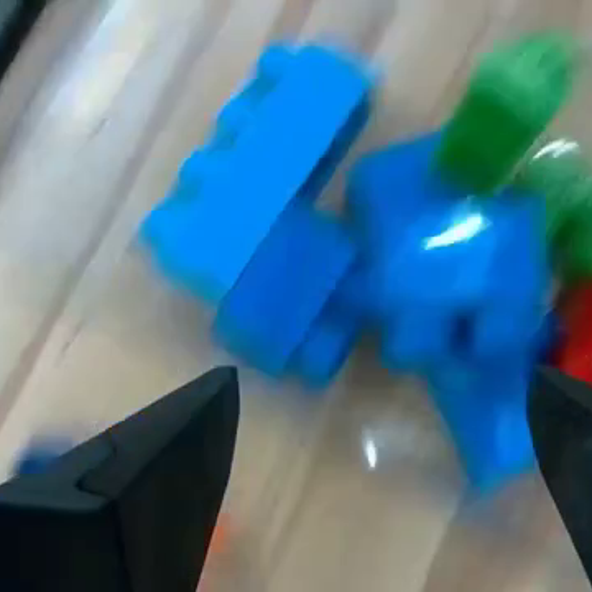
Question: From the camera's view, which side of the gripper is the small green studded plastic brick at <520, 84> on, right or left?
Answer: right

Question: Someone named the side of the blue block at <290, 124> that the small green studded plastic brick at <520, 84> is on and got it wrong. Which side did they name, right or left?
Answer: left

